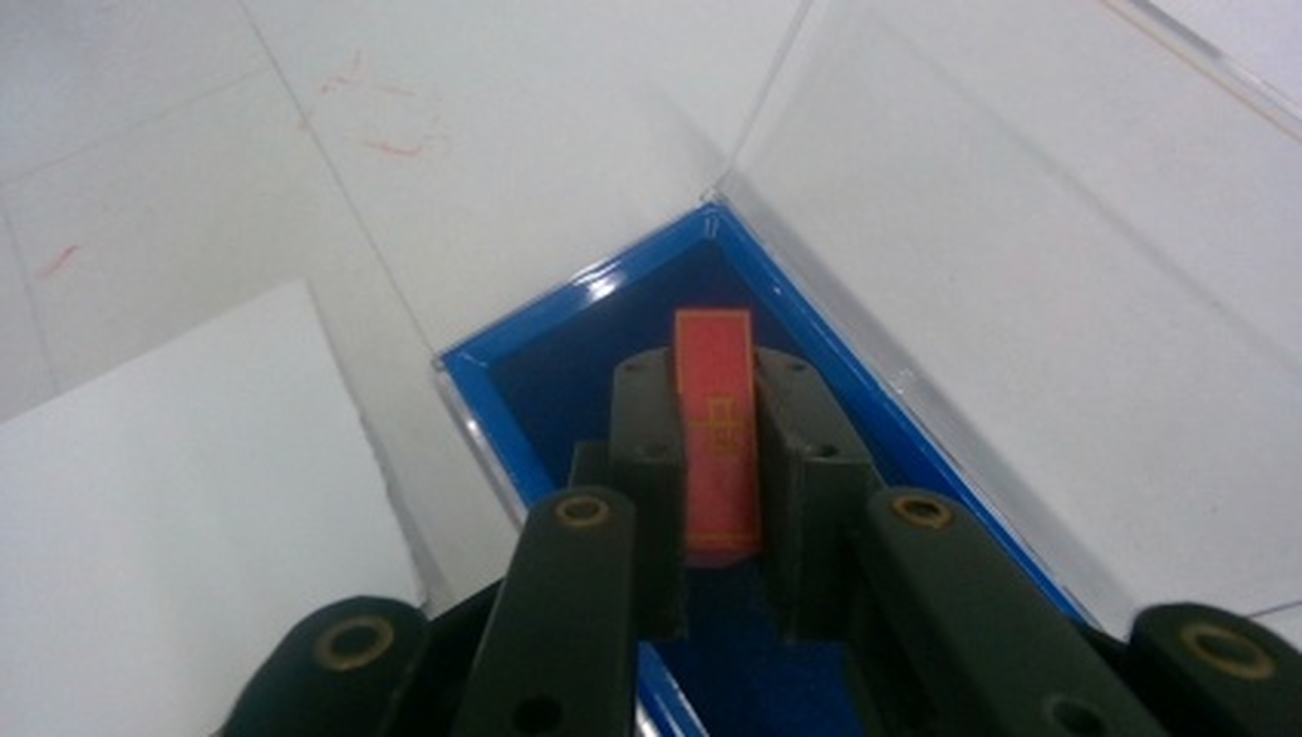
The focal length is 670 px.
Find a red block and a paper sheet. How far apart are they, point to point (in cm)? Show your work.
Red block: pixel (710, 330), depth ≈ 9.9 cm
Paper sheet: pixel (198, 517), depth ≈ 16.3 cm
Gap in the image plane ≈ 12.7 cm
Depth gap = 16.3 − 9.9 = 6.4 cm
Total distance = √(gap in the image plane² + depth gap²) = √(12.7² + 6.4²) = 14.2 cm
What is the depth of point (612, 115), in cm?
21.1
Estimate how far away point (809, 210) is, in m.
0.193
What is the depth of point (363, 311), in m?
0.185
